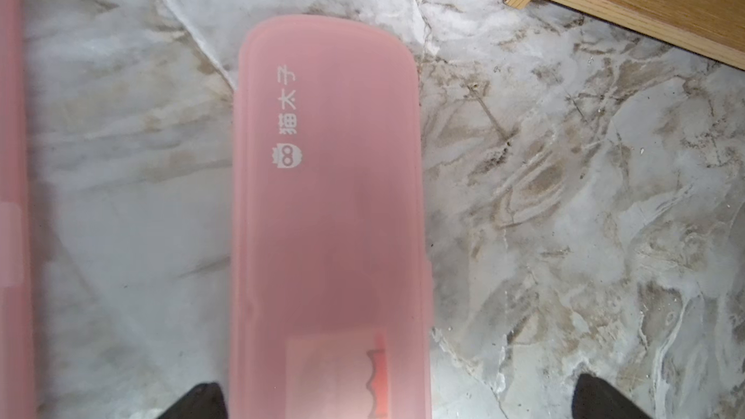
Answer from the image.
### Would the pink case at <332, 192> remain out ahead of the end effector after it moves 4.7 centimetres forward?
yes

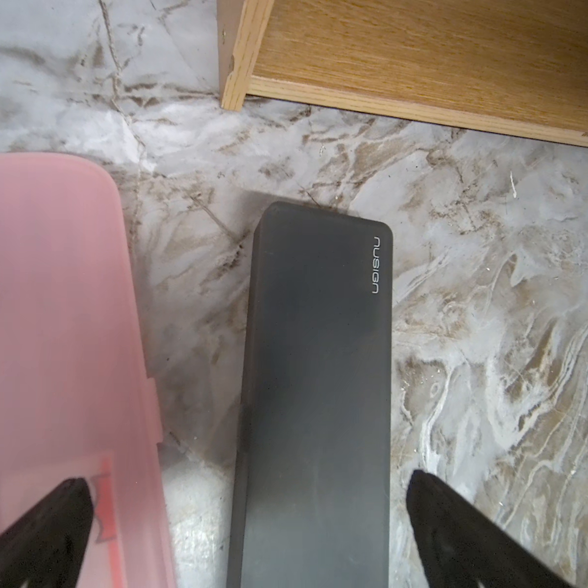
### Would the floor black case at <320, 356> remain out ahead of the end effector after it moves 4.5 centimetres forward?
yes

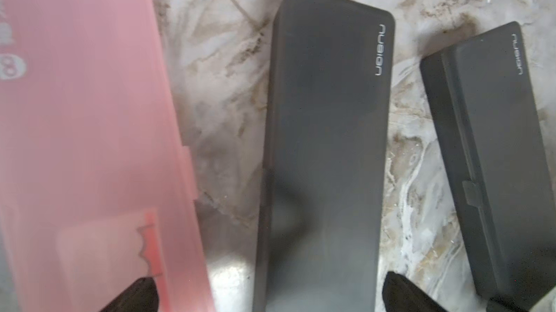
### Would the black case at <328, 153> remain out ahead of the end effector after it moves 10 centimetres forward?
no

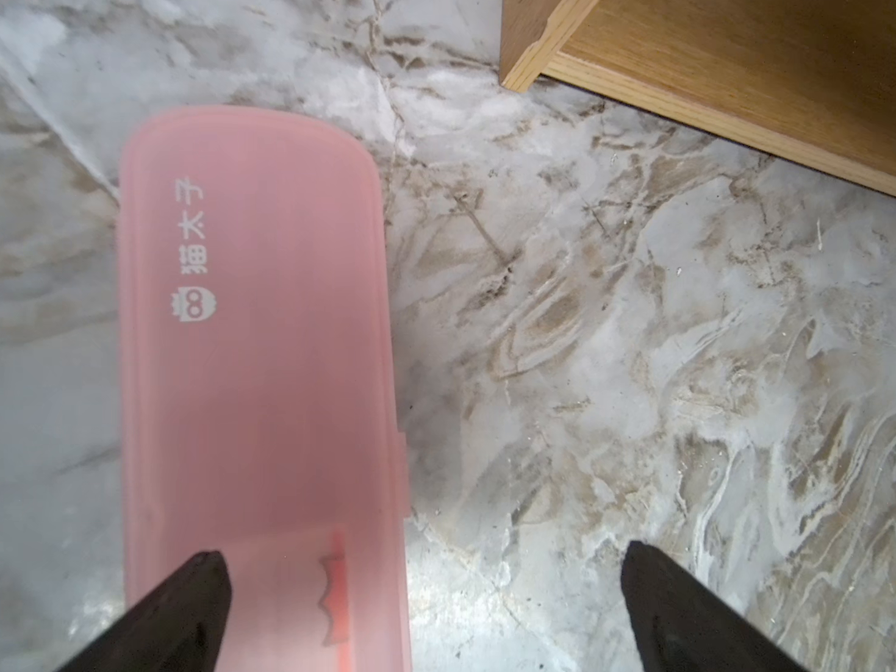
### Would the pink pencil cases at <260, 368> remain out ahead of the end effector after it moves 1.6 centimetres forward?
yes

